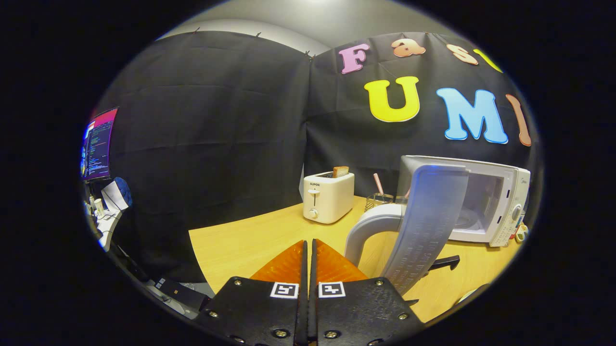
> i need the depth for the spot at (283,161)
A: 2.040 metres B: 0.928 metres
B
> What depth does the camera see the spot at (379,76) at?
A: 0.629 metres B: 0.182 metres C: 0.098 metres D: 0.338 metres
A
> How far is the white toaster @ (328,196) located from the spot at (379,76)?
A: 0.427 metres B: 0.230 metres C: 0.795 metres D: 0.123 metres
C
> depth from camera for the white toaster @ (328,196)
A: 0.463 metres B: 0.998 metres
A
> Give me the range from the camera to the wooden table @ (240,245).
A: 0.229 metres B: 0.357 metres
B
> Would you say the spot at (231,179) sits under 0.5 metres away from the camera?
A: No B: Yes
A
> What's the depth of the spot at (288,163) in this frame?
A: 2.029 metres B: 0.955 metres C: 0.450 metres
B
> Estimate the distance between the camera and the spot at (224,260).
A: 0.432 metres B: 0.283 metres
B
